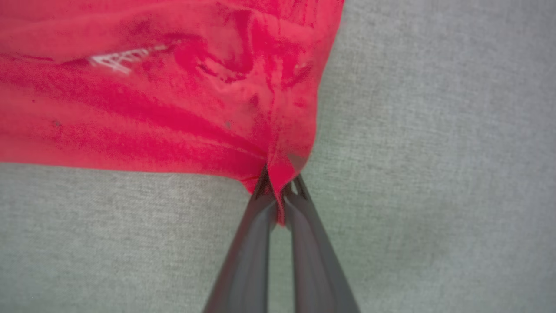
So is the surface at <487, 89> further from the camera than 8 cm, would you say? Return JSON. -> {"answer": true}
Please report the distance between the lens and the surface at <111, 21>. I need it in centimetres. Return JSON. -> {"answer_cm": 8.7}
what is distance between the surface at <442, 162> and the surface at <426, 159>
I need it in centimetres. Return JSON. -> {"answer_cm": 1.0}
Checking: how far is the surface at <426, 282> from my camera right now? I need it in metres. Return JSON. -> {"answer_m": 0.124}
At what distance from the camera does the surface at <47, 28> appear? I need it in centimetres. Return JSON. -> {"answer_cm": 8.7}
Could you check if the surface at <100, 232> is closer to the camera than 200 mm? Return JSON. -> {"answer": true}
